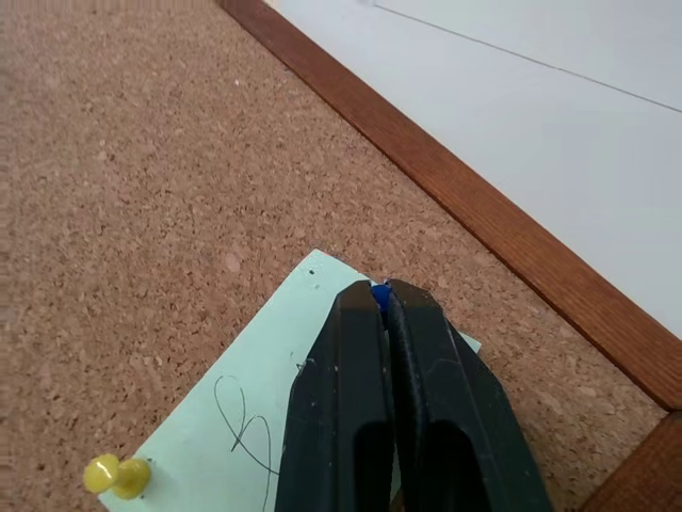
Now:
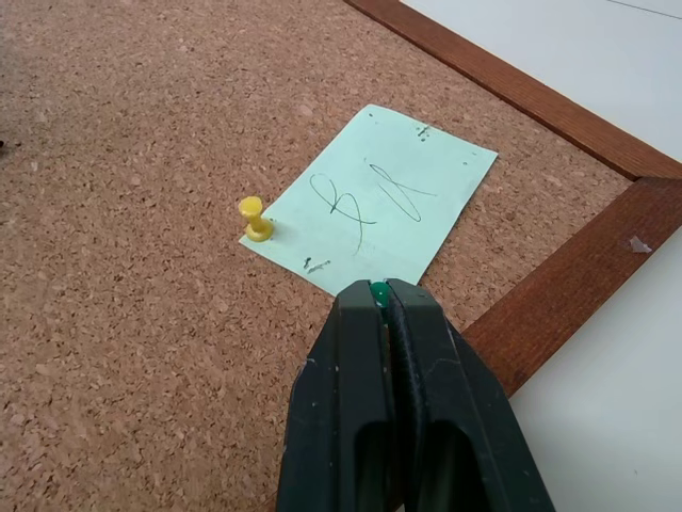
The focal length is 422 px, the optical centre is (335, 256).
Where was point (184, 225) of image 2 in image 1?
[33, 459]
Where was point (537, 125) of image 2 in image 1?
[536, 299]
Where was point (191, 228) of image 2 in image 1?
[40, 466]
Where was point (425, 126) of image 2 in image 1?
hidden
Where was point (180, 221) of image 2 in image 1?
[29, 451]
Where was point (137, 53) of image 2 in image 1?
[45, 162]
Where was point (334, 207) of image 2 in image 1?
[238, 439]
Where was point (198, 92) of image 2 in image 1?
[104, 226]
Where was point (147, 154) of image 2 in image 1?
[15, 327]
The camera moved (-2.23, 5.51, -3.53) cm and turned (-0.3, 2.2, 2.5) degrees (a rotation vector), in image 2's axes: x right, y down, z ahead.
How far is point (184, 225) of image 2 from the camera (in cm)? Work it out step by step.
Match in image 1: (33, 459)
Lens distortion: small
With the camera's turn undone = (33, 459) rotated by (0.3, -2.2, -2.5) degrees = (18, 476)
Disparity in y = 476 - 225 = 251 px
Pixels from centre = 476 - 256 = 220 px
Depth = (focal length * move down - pixels from centre * move ahead) / disparity = (422 * 5.51 - 220 * (-3.53)) / 251 = (2325.22 - (-776.6)) / 251 = 3101.82 / 251 = 12.4 cm
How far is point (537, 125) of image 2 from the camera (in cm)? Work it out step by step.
Match in image 1: (536, 299)
Lens distortion: small
With the camera's turn undone = (536, 299) rotated by (0.3, -2.2, -2.5) degrees = (518, 288)
Disparity in y = 288 - 125 = 163 px
Pixels from centre = 288 - 256 = 32 px
Depth = (focal length * move down - pixels from centre * move ahead) / disparity = (422 * 5.51 - 32 * (-3.53)) / 163 = (2325.22 - (-112.96)) / 163 = 2438.18 / 163 = 15.0 cm
